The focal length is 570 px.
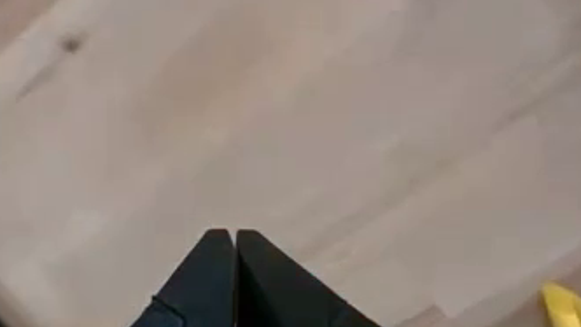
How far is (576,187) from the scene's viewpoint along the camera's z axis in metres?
0.264

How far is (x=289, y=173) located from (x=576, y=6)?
130 millimetres

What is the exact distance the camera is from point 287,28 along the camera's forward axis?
23.3 cm

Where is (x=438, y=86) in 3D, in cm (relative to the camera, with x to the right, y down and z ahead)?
(5.9, -3.2, 24.6)

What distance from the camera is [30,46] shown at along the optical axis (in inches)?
8.67

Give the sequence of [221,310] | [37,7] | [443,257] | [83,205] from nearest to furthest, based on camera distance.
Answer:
[221,310] < [37,7] < [83,205] < [443,257]

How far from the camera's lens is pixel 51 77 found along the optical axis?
0.737 feet

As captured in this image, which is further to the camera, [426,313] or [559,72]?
[426,313]

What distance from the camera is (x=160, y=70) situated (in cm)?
23.0

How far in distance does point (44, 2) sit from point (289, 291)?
0.620 ft

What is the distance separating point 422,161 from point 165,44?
0.390 feet

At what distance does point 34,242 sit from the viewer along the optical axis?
24.1cm

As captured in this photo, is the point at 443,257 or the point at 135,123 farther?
the point at 443,257

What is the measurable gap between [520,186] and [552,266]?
0.041 meters

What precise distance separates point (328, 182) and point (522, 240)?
89 mm

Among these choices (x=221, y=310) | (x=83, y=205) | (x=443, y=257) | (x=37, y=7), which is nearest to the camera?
(x=221, y=310)

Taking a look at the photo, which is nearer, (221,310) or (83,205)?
(221,310)

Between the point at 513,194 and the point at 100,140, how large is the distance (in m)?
0.178

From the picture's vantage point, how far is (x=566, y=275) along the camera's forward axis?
27.5 centimetres

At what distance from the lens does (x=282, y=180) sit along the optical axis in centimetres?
24.8

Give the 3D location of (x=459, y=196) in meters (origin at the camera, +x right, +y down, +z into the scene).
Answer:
(0.070, 0.014, 0.259)

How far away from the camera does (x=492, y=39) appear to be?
0.244 meters

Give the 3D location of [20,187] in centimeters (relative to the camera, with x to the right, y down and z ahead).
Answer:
(-11.9, 1.1, 23.4)
